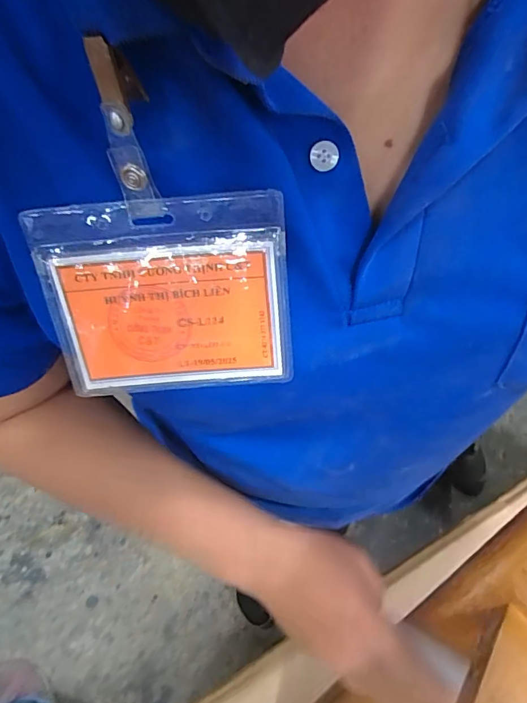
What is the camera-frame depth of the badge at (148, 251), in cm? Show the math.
Edges: (97, 35), (97, 395)
Physical size across the view ≈ 14.1 cm
Size in the image = 395 - 35 = 360 px
Focal length ≈ 450 px
Depth = focal length * physical size / size in the image = 450 * 14.1 / 360 = 17.6 cm
